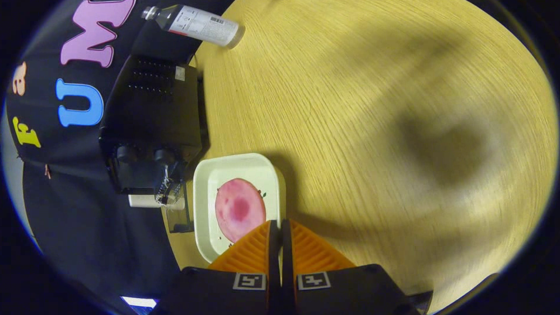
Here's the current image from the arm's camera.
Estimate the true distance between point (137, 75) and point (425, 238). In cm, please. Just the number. 47.9
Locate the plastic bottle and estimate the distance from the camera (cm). (197, 24), 21.6 centimetres
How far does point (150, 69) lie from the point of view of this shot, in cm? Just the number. 28.5
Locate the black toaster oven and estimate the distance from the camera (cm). (153, 120), 25.5 centimetres
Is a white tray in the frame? yes
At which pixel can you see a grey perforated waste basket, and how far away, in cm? no grey perforated waste basket in this image
